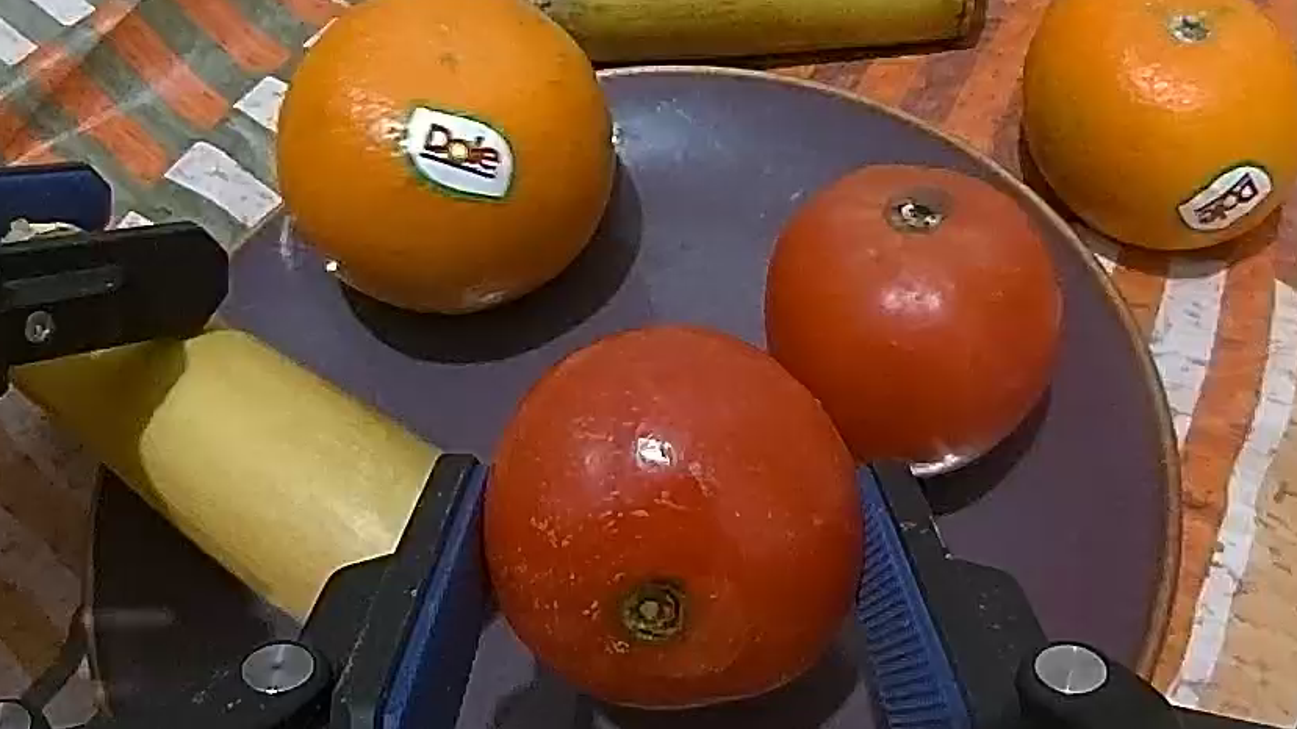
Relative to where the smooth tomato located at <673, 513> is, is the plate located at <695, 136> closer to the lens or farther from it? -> farther
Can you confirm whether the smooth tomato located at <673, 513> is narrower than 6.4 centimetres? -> yes
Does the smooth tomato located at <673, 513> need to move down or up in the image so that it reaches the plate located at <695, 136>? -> up
